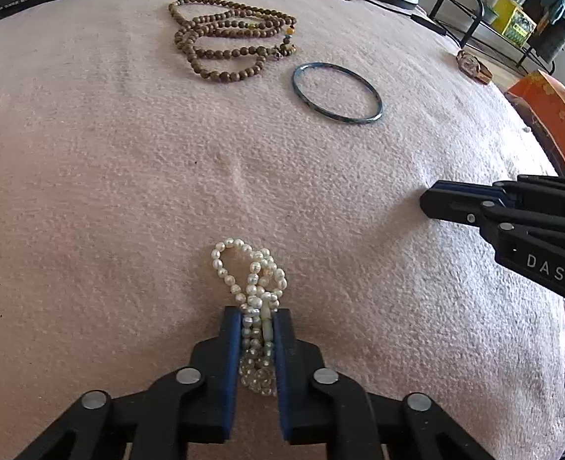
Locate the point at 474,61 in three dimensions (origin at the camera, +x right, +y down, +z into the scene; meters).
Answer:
(0.269, -0.231, 0.313)

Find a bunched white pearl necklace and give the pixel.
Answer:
(251, 274)

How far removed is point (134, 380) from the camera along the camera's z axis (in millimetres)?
97

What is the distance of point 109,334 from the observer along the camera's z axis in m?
0.10

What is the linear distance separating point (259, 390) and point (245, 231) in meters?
0.07

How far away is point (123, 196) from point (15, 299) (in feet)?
0.24

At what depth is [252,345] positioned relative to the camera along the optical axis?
0.11 m

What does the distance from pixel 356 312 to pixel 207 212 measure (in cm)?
8.2

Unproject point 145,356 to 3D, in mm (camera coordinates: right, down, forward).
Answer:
(-52, 49, 102)

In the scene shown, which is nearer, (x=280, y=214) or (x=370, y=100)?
(x=280, y=214)

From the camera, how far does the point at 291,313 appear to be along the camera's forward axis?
0.12m

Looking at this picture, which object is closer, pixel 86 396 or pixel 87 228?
pixel 86 396

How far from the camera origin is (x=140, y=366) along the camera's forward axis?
0.329ft

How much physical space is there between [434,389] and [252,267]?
110mm

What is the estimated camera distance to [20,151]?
12.3 centimetres

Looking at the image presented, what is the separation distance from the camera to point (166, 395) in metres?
0.07

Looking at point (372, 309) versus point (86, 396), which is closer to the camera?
point (86, 396)

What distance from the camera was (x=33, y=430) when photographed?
73 mm
